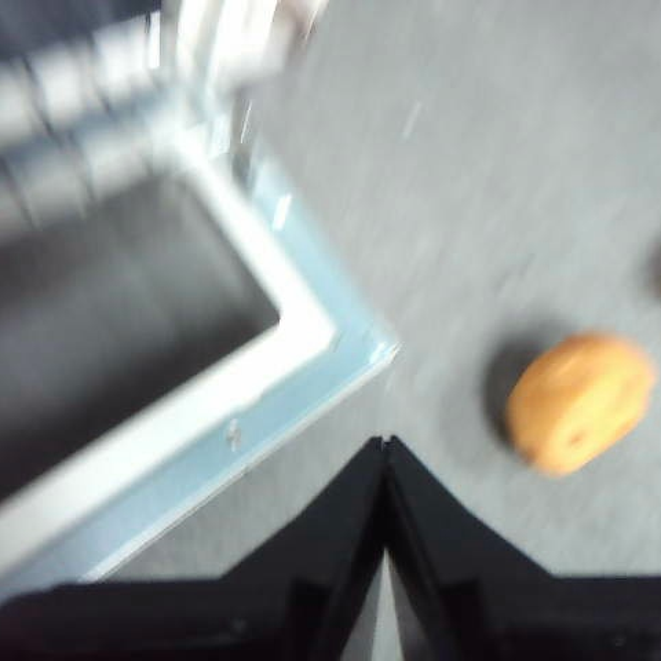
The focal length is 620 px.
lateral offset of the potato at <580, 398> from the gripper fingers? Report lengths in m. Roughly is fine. right by 0.10
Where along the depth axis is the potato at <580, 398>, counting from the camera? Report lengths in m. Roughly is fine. 0.33
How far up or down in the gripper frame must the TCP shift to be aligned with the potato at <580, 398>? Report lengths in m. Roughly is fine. down by 0.08
